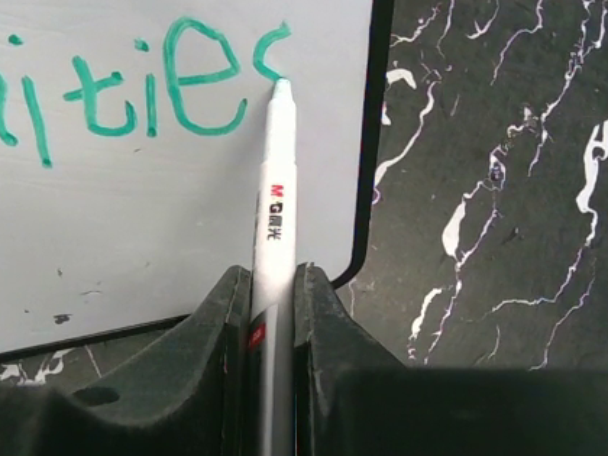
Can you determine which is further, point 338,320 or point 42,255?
point 42,255

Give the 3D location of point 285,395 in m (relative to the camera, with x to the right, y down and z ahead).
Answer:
(-0.003, 0.031, 0.117)

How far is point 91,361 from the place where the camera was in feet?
0.873

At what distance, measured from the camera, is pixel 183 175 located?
19.0cm

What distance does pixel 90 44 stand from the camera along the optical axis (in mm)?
150

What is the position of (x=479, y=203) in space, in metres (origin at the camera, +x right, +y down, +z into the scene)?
(0.084, -0.012, 0.300)

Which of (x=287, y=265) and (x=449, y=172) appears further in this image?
(x=449, y=172)

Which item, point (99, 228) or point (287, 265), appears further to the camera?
point (99, 228)

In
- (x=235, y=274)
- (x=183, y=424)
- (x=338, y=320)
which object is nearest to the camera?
(x=183, y=424)

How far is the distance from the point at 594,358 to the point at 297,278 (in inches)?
8.68

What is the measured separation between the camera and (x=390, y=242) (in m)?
0.291

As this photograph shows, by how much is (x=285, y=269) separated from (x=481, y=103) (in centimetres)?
20.1

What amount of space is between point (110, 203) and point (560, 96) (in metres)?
0.229

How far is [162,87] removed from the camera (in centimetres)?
16.4

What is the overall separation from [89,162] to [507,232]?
201 millimetres

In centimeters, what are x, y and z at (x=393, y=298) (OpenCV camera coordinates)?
(4.1, 3.2, 29.0)

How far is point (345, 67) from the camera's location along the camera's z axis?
0.171m

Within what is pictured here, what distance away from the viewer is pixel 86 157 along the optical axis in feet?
0.578

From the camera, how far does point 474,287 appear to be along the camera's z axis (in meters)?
0.296

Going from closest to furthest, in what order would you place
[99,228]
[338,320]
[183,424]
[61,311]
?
[183,424], [338,320], [99,228], [61,311]

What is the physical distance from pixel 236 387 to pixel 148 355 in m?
0.020

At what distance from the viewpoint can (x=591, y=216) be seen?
0.308 meters

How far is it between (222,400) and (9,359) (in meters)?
0.190
